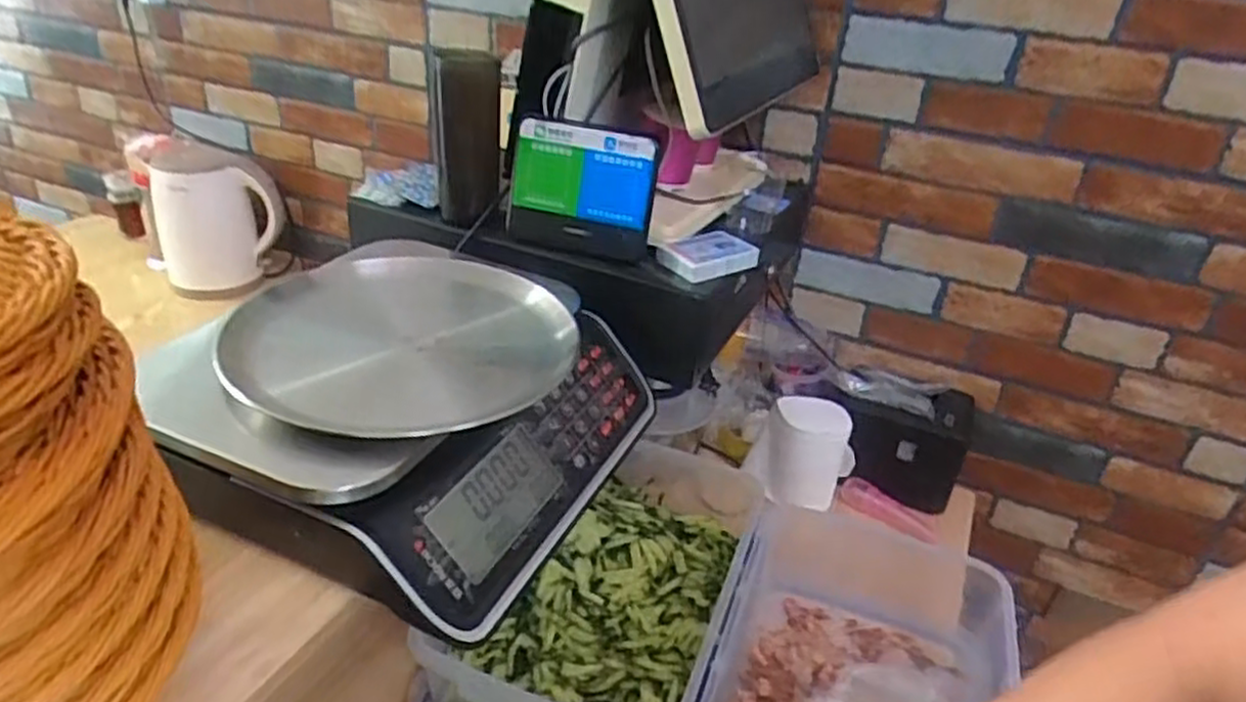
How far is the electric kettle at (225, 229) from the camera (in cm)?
131.7
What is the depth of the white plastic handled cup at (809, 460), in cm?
98.4
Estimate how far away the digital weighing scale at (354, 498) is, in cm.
59.9
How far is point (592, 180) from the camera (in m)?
0.709
